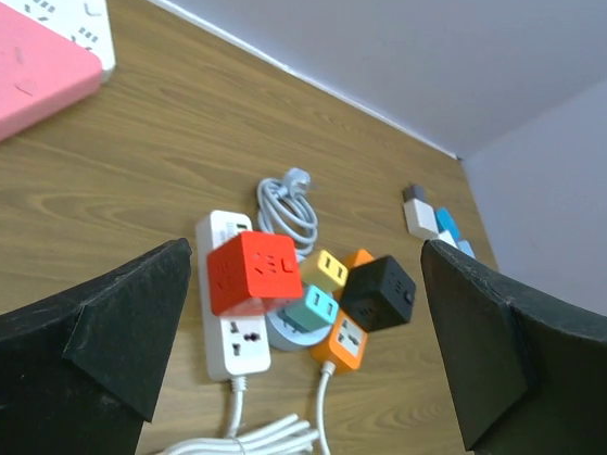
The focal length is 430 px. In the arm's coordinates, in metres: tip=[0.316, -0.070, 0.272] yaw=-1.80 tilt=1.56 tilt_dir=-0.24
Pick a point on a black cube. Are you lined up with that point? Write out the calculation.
Black cube: at (378, 296)
Where the gripper would land if it went straight down: (79, 392)
Gap right in the picture ~ 0.237 m
Gap up in the picture ~ 0.117 m
Picture right, in the arm's axes = (cos(yaw), sin(yaw)) = (cos(-1.80), sin(-1.80)) = (-0.227, -0.974)
Picture up, in the arm's axes = (-sin(yaw), cos(yaw)) = (0.974, -0.227)
Move = gap right * picture right + gap up * picture up = 0.237 * (-0.227, -0.974) + 0.117 * (0.974, -0.227) = (0.060, -0.257) m
New position = tip + move = (0.316, -0.070) + (0.060, -0.257) = (0.376, -0.327) m
Length of the move = sqrt(0.060**2 + (-0.257)**2) = 0.264 m
Lined up (within 0.02 m)? 0.264 >= 0.02, so no
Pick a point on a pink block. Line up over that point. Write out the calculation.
Pink block: at (30, 72)
Where the gripper would land if it went straight down: (79, 392)
Gap right in the picture ~ -0.124 m
Gap up in the picture ~ 0.216 m
Picture right, in the arm's axes = (cos(yaw), sin(yaw)) = (cos(-1.80), sin(-1.80)) = (-0.227, -0.974)
Picture up, in the arm's axes = (-sin(yaw), cos(yaw)) = (0.974, -0.227)
Move = gap right * picture right + gap up * picture up = -0.124 * (-0.227, -0.974) + 0.216 * (0.974, -0.227) = (0.239, 0.072) m
New position = tip + move = (0.316, -0.070) + (0.239, 0.072) = (0.555, 0.002) m
Length of the move = sqrt(0.239**2 + 0.072**2) = 0.250 m
Lined up to begin with (within 0.02 m)? 0.250 >= 0.02, so no
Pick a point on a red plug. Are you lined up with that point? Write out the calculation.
Red plug: at (255, 280)
Where the gripper would land if it went straight down: (79, 392)
Gap right in the picture ~ 0.085 m
Gap up in the picture ~ 0.084 m
Picture right, in the arm's axes = (cos(yaw), sin(yaw)) = (cos(-1.80), sin(-1.80)) = (-0.227, -0.974)
Picture up, in the arm's axes = (-sin(yaw), cos(yaw)) = (0.974, -0.227)
Move = gap right * picture right + gap up * picture up = 0.085 * (-0.227, -0.974) + 0.084 * (0.974, -0.227) = (0.063, -0.102) m
New position = tip + move = (0.316, -0.070) + (0.063, -0.102) = (0.379, -0.172) m
Length of the move = sqrt(0.063**2 + (-0.102)**2) = 0.120 m
Lined up (within 0.02 m)? 0.120 >= 0.02, so no
